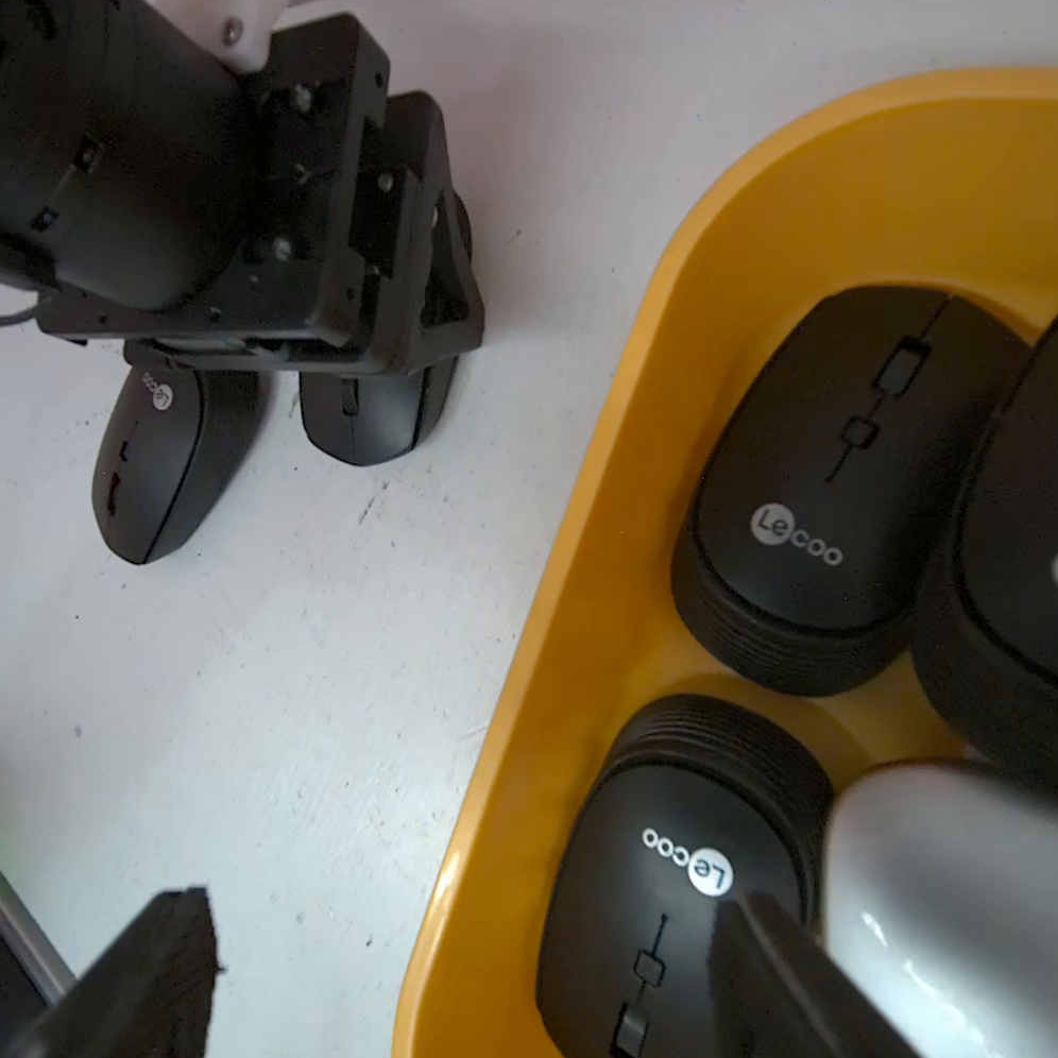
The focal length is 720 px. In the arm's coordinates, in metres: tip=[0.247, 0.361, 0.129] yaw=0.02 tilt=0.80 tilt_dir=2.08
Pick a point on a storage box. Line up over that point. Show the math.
Storage box: at (602, 513)
Going straight down, the gripper lands at: (640, 835)
Offset right in the image ≈ -0.001 m
Offset up in the image ≈ 0.068 m
Image right, in the arm's axes = (cos(yaw), sin(yaw)) = (cos(0.02), sin(0.02)) = (1.000, 0.020)
Image up, in the arm's axes = (-sin(yaw), cos(yaw)) = (-0.020, 1.000)
Move = offset right × image right + offset up × image up = -0.001 × (1.000, 0.020) + 0.068 × (-0.020, 1.000) = (-0.002, 0.068) m
New position = tip + move = (0.247, 0.361) + (-0.002, 0.068) = (0.245, 0.429) m
Distance to move = √((-0.002)² + 0.068²) = 0.068 m
Lined up already (within 0.02 m)? 0.068 ≥ 0.02, so no
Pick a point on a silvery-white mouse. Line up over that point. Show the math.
Silvery-white mouse: at (1000, 954)
Going straight down, the gripper lands at: (640, 835)
Offset right in the image ≈ 0.069 m
Offset up in the image ≈ -0.013 m
Image right, in the arm's axes = (cos(yaw), sin(yaw)) = (cos(0.02), sin(0.02)) = (1.000, 0.020)
Image up, in the arm's axes = (-sin(yaw), cos(yaw)) = (-0.020, 1.000)
Move = offset right × image right + offset up × image up = 0.069 × (1.000, 0.020) + (-0.013) × (-0.020, 1.000) = (0.069, -0.012) m
New position = tip + move = (0.247, 0.361) + (0.069, -0.012) = (0.316, 0.349) m
Distance to move = √(0.069² + (-0.012)²) = 0.070 m
Lined up already (within 0.02 m)? 0.070 ≥ 0.02, so no
